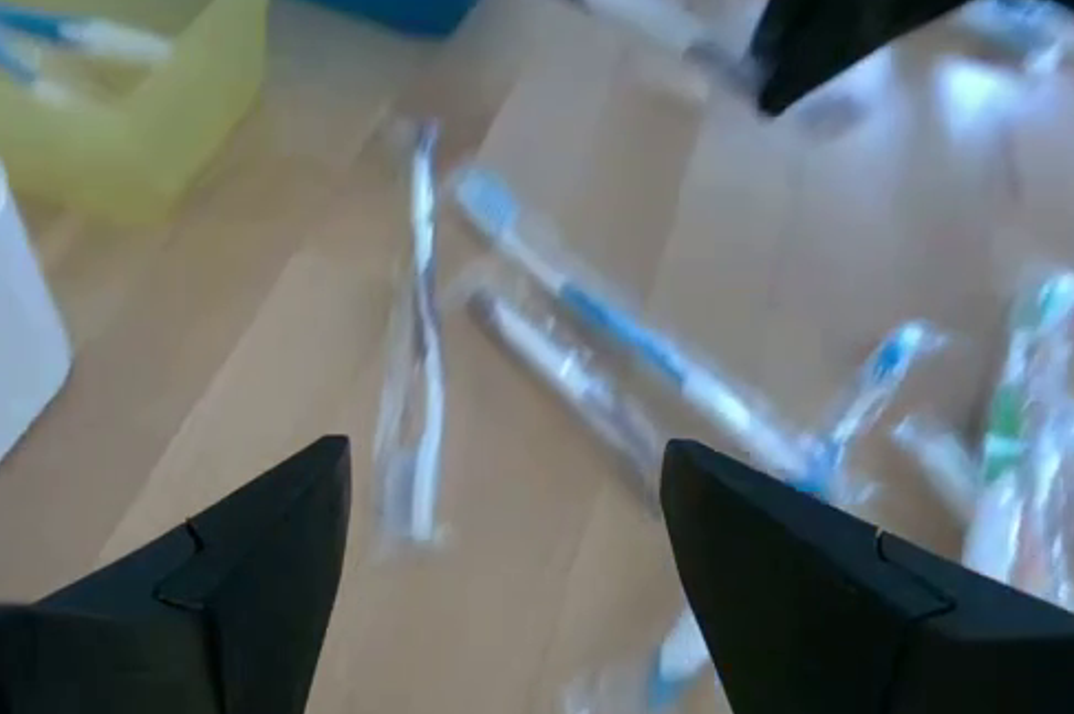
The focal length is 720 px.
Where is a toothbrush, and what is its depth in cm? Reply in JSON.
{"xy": [484, 192], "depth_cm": 31.2}
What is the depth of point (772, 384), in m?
0.275
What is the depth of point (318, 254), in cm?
28.9
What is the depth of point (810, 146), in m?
0.352
